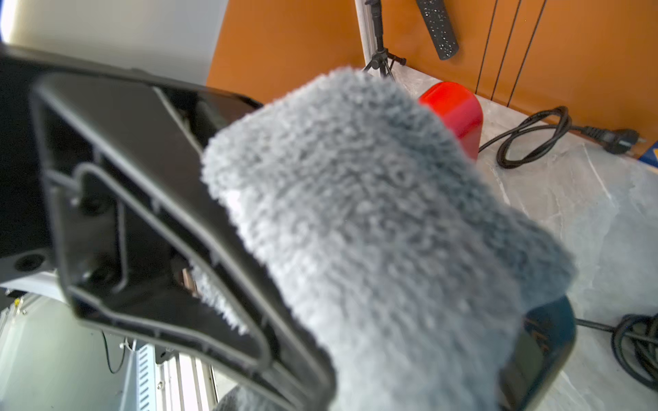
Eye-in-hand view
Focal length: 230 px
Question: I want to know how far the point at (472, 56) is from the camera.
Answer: 48.6 cm, roughly.

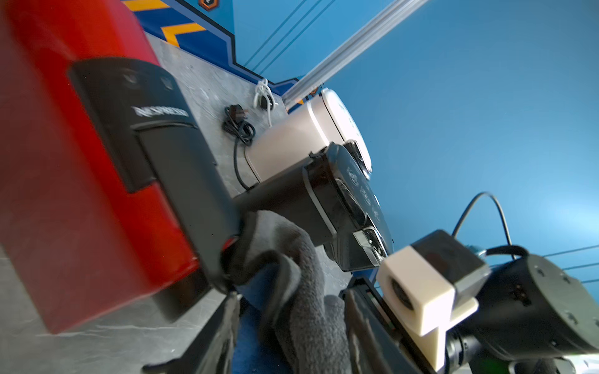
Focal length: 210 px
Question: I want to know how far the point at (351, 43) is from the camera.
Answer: 72.5 cm, roughly.

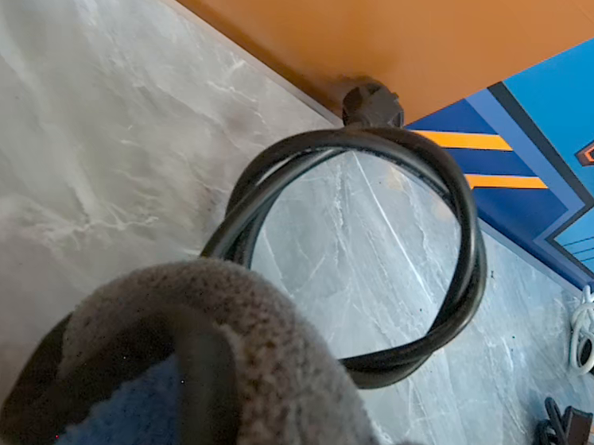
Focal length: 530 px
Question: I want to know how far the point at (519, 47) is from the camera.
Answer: 29.0 cm, roughly.

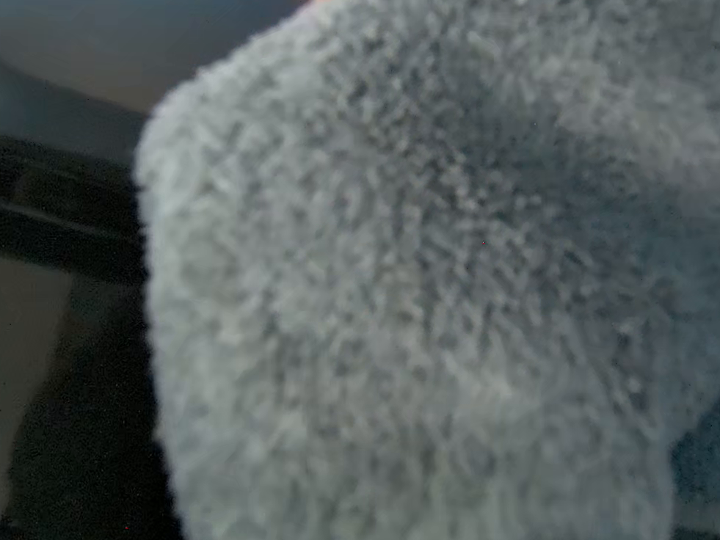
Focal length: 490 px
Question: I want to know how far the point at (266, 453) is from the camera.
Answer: 6.9 cm, roughly.

